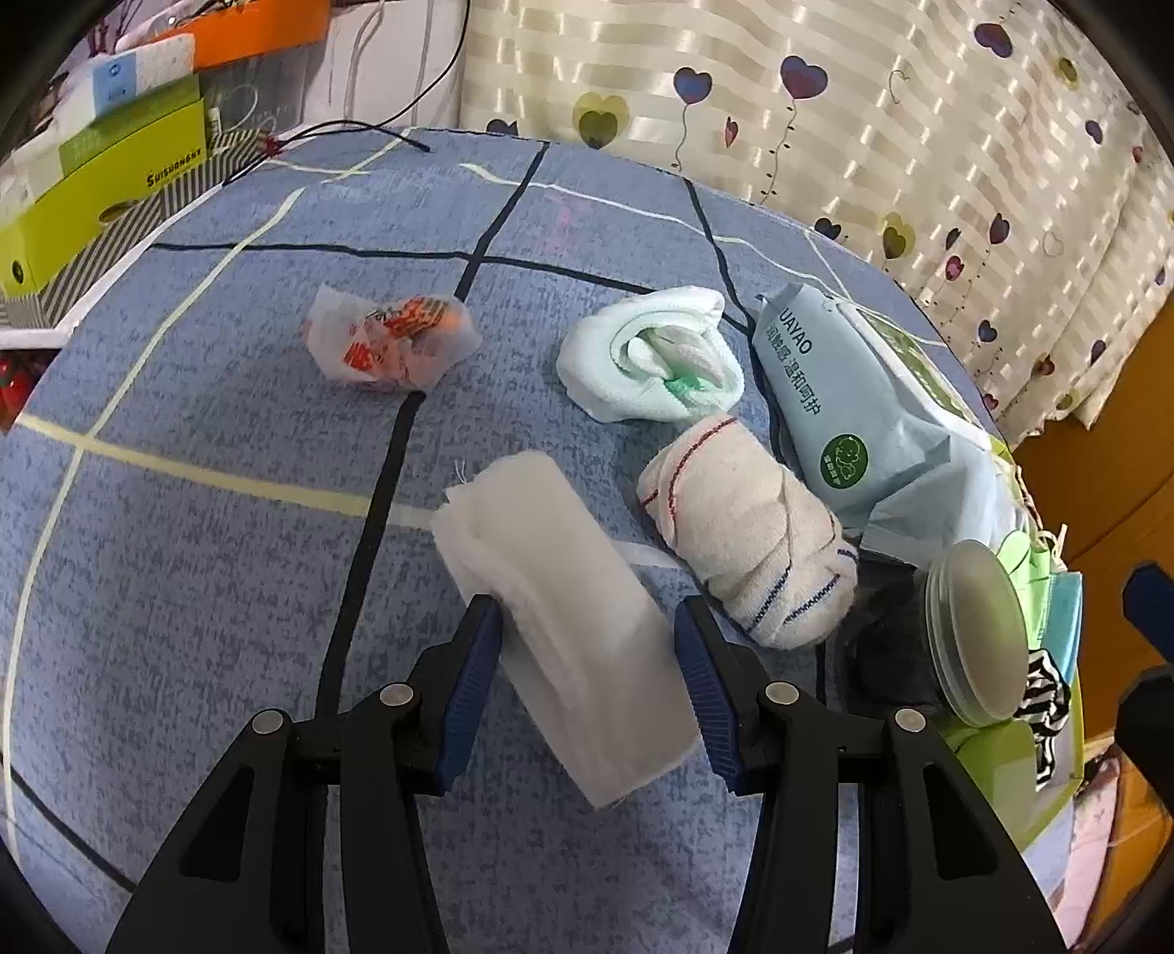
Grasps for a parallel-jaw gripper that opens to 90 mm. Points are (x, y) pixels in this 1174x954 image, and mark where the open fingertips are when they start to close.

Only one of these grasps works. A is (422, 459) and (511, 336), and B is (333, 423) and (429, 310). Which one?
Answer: B

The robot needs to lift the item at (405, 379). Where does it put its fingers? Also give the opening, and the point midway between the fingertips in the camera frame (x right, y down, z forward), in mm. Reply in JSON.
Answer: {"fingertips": [[298, 393], [495, 350]], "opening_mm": 82, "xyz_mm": [-72, -48, 161]}

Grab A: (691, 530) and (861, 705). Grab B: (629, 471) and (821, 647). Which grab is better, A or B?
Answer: B

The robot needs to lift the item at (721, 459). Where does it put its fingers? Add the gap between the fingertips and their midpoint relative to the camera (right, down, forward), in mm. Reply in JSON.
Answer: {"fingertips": [[638, 464], [817, 656]], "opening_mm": 90, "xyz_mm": [48, 22, 140]}

